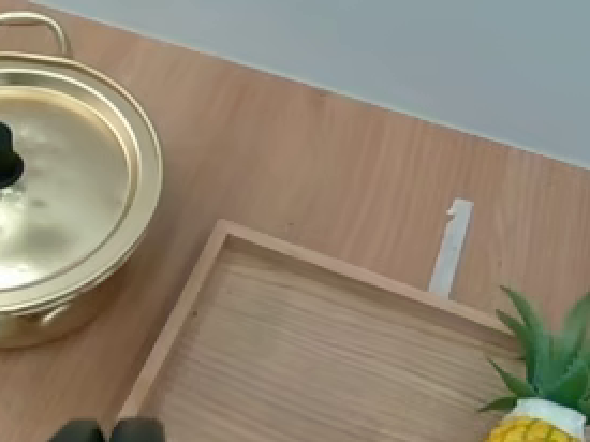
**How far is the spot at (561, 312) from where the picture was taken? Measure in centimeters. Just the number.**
49.3

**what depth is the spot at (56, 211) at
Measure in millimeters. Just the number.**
405

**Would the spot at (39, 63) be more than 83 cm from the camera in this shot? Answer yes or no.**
no

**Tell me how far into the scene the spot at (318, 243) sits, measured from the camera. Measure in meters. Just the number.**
0.503

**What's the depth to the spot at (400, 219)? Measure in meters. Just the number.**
0.520

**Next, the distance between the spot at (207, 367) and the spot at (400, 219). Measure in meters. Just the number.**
0.159

